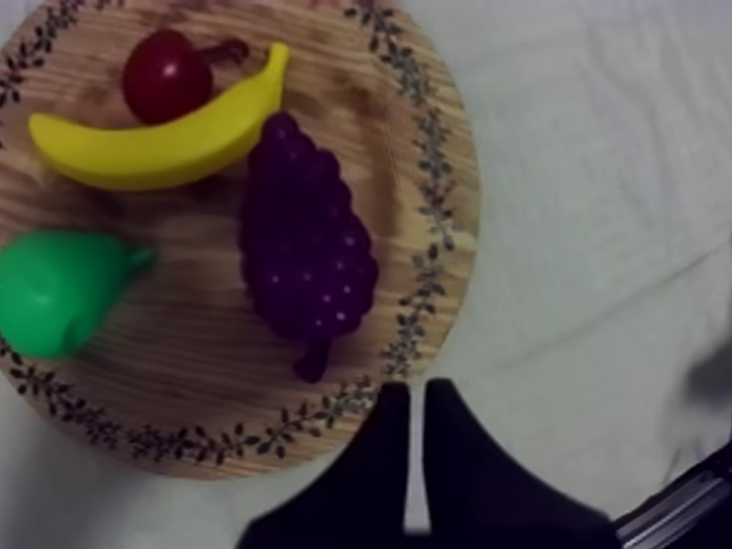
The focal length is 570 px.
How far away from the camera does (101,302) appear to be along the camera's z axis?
27.2cm

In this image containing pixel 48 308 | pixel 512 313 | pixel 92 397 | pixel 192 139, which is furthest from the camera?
pixel 512 313

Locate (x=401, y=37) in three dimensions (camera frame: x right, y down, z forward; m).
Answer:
(0.019, -0.138, 0.307)

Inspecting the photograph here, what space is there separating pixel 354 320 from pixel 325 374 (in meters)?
0.052

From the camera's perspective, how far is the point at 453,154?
1.043ft

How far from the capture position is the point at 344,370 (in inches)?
12.78

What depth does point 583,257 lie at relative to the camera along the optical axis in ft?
1.141

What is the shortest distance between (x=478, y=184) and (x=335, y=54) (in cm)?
11.2

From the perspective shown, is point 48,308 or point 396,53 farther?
point 396,53

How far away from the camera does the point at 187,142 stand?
0.273 meters

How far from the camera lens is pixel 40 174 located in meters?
0.293

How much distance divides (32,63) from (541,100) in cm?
31.7

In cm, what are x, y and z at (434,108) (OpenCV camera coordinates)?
(3.9, -9.6, 31.5)

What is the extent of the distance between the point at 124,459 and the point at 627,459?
1.134 feet

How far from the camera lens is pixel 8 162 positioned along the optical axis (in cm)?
28.6

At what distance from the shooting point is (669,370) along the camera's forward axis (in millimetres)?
367

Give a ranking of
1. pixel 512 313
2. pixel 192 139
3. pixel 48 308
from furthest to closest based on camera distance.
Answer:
pixel 512 313 > pixel 192 139 > pixel 48 308

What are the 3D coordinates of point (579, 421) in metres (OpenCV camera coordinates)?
(0.145, 0.101, 0.359)

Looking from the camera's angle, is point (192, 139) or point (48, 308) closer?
point (48, 308)

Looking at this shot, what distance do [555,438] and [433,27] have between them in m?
0.281

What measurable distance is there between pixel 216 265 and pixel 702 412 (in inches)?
14.58

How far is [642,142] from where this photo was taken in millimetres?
347

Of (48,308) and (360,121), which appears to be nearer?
(48,308)
